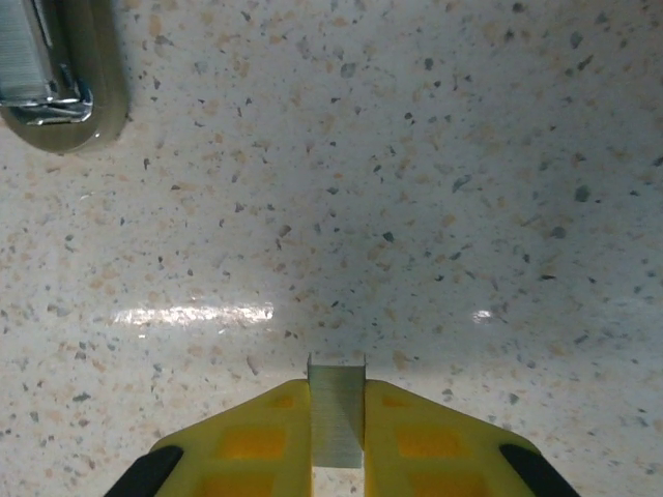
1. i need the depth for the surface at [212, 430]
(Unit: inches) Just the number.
3
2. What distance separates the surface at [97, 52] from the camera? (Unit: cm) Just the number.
9
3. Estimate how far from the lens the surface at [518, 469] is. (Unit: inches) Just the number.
2
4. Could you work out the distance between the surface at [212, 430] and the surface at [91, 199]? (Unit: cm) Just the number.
7
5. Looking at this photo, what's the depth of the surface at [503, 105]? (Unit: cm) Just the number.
9
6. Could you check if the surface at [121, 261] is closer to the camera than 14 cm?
yes
